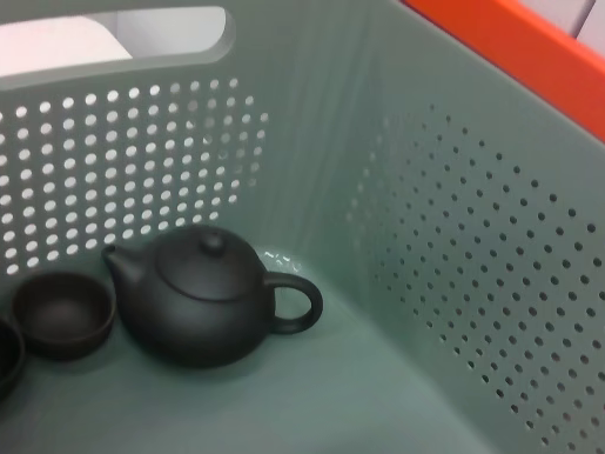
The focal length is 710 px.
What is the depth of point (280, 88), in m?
0.358
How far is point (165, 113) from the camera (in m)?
0.327
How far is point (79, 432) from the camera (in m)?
0.330
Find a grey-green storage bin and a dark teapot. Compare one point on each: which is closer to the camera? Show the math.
Grey-green storage bin: pixel (474, 387), depth ≈ 37.4 cm
Dark teapot: pixel (194, 293), depth ≈ 33.6 cm
Compare the depths: 33.6 < 37.4
Closer to the camera: dark teapot
